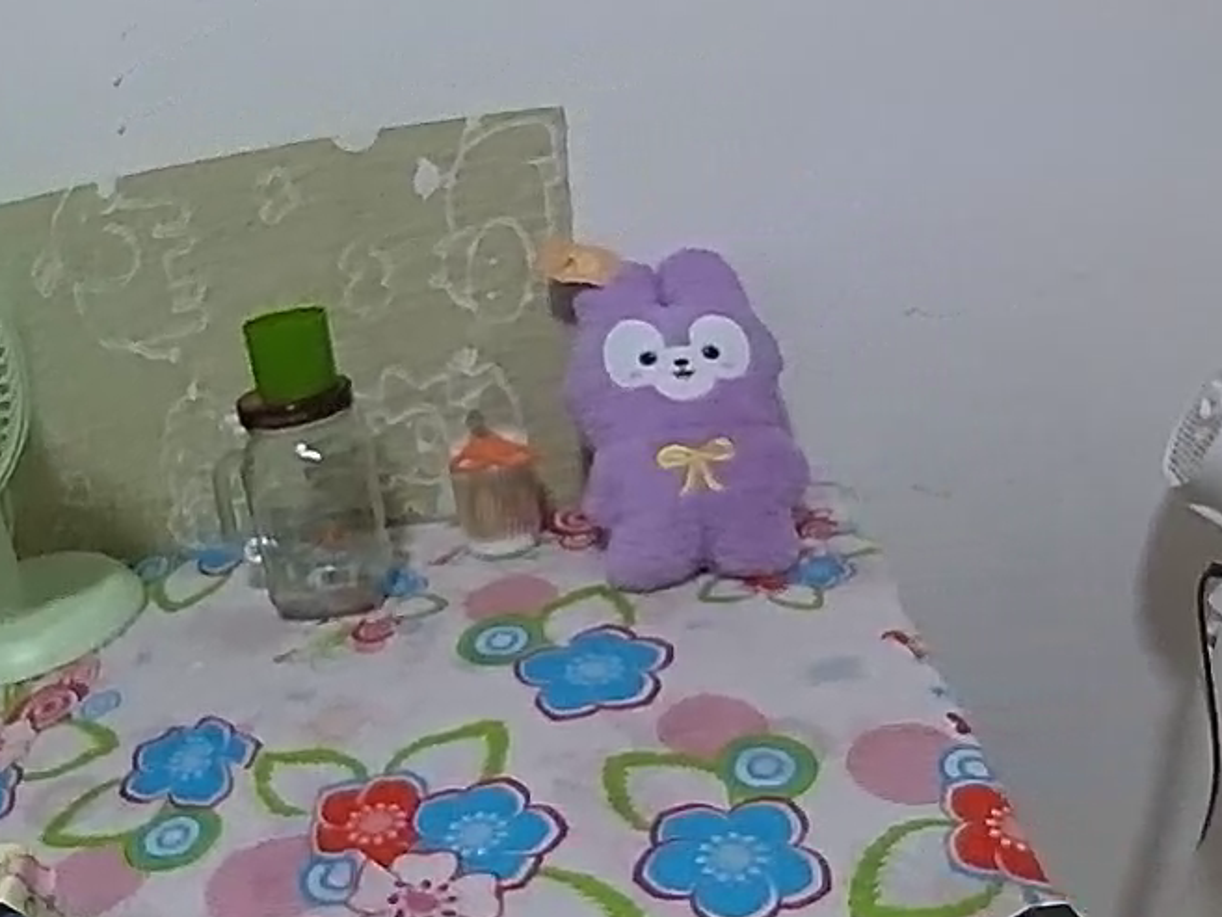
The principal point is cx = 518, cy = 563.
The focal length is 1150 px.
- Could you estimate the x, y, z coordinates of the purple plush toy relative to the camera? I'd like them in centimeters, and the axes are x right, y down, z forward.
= (9.6, -12.2, 67.8)
